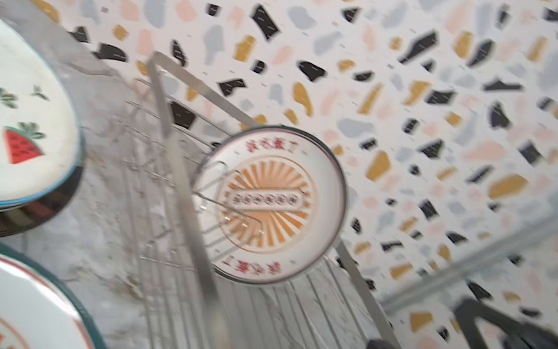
### How far is point (381, 164) from me, looking through this camera (cm)? Digits only.
75.2

### From the camera, how far is point (209, 174) (cm)? Digits only.
44.2

### Depth reading at point (331, 84) (cm)? Digits only.
63.8

### What's the camera's distance to point (408, 53) (cm)? Digits only.
63.4

